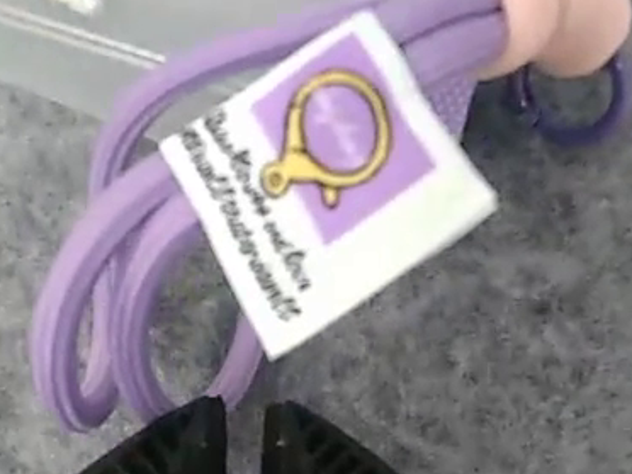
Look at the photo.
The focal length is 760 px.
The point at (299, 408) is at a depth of 0.127 m.
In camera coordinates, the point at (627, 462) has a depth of 0.132 m.
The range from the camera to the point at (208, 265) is 0.140 m.
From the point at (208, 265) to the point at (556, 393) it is 0.066 m.
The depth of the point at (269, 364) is 0.135 m.
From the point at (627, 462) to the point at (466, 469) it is 0.028 m.
